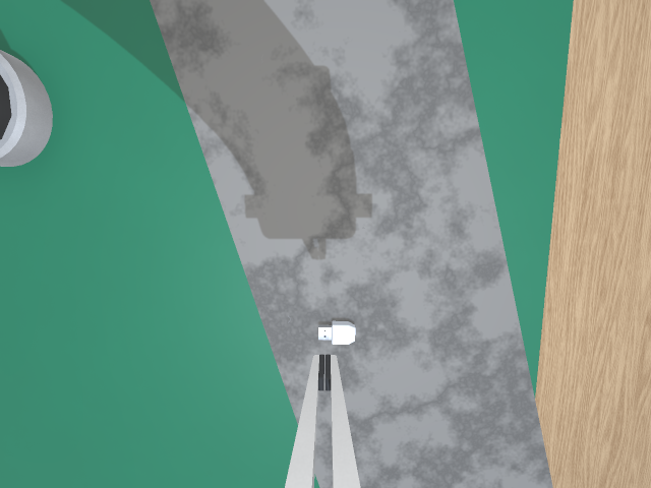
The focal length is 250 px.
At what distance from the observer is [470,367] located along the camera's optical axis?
0.225 meters

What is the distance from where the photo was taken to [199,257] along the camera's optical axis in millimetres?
216

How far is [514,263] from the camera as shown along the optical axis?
21.1 centimetres

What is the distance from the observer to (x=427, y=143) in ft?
0.652

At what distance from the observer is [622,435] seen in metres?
1.264

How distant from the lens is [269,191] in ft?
0.677

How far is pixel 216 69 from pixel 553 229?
1.469 meters

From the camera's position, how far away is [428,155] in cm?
20.0

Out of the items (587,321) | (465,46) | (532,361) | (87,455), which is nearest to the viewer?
(465,46)

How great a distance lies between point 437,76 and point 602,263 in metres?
1.549

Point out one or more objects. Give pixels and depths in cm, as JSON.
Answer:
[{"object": "plug", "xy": [338, 332], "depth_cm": 21.2}]

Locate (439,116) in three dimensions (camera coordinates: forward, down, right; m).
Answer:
(0.196, -0.101, 0.091)

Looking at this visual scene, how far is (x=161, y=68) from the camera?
19.5cm

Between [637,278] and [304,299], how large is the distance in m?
1.749

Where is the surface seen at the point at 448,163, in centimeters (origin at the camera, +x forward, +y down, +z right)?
(20.1, -6.6, 10.0)

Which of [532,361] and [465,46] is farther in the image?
[532,361]

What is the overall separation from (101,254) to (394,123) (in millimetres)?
275

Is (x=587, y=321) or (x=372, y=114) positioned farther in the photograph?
(x=587, y=321)
